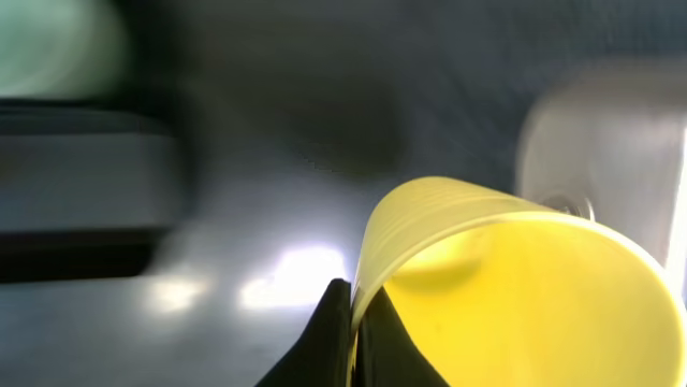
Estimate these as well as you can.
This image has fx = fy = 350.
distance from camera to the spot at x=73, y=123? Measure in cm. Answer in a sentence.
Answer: It's roughly 20.0 cm from the lens.
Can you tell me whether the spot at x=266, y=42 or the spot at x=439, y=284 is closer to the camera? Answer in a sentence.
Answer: Pretty sure it's the spot at x=439, y=284.
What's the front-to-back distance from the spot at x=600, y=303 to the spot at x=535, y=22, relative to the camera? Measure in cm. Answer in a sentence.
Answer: I'd say 11.8 cm.
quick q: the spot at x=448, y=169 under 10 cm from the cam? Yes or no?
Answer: no
